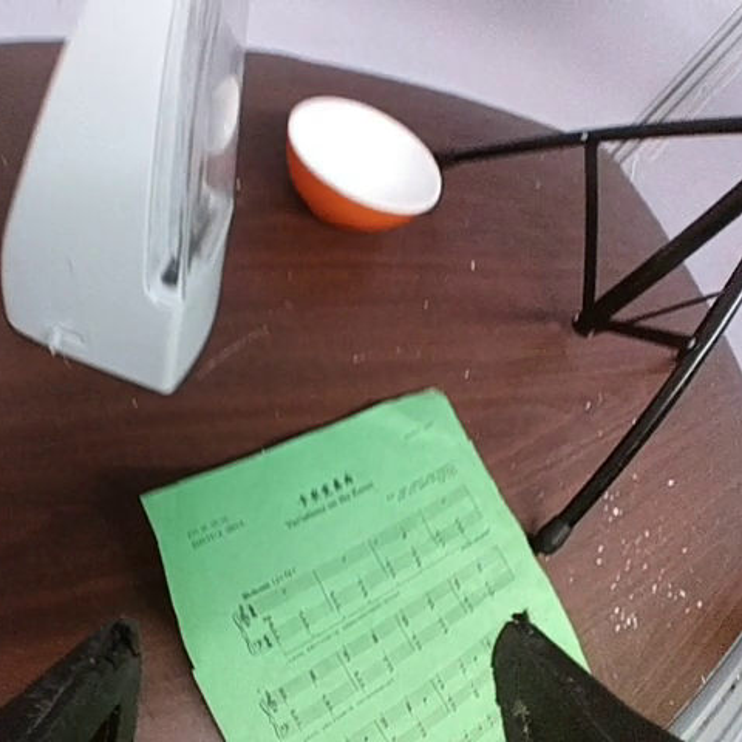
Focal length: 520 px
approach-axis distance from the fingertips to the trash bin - not in this picture
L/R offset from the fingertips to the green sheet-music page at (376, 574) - 3.0 cm right
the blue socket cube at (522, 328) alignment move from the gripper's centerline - no blue socket cube visible
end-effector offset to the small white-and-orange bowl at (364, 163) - 3.3 cm right, 8.5 cm up, 35.2 cm forward
